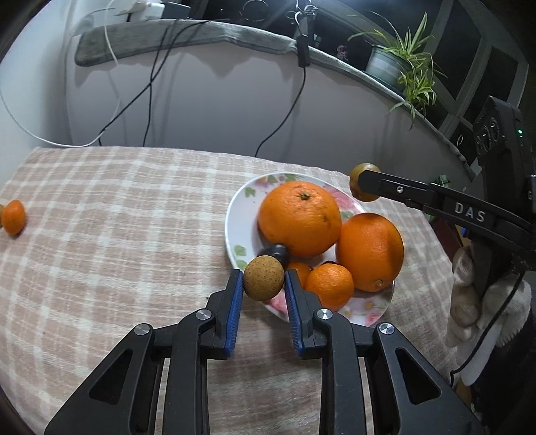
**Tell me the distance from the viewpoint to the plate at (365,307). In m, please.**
0.151

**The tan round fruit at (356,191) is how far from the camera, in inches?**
6.4

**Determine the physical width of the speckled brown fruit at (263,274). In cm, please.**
2.3

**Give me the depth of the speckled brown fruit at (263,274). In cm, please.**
11.2

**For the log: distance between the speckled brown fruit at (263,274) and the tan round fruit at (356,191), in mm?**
110

